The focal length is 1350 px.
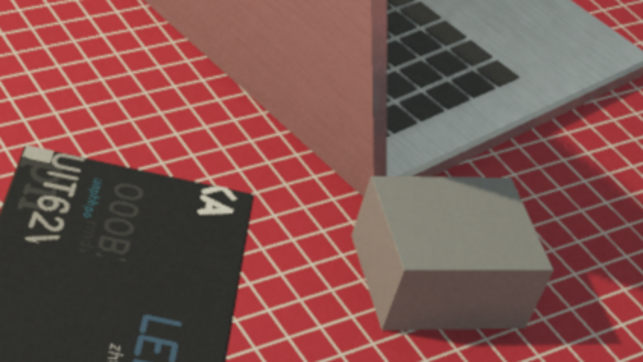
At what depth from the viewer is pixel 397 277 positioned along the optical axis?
0.553 m

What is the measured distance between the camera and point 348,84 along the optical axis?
571 mm

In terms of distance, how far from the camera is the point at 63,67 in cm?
65.3

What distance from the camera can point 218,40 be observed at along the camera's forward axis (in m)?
0.658

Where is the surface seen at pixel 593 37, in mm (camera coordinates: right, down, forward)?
(146, -78, 749)

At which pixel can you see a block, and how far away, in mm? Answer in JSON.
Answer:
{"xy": [449, 253], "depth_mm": 559}

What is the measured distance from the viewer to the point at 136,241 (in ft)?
1.161

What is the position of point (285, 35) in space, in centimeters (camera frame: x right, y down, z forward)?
(-1.6, -6.4, 59.3)

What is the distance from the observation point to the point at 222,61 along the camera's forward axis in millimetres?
670

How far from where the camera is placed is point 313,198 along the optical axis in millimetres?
622

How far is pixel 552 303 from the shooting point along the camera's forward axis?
1.984 feet
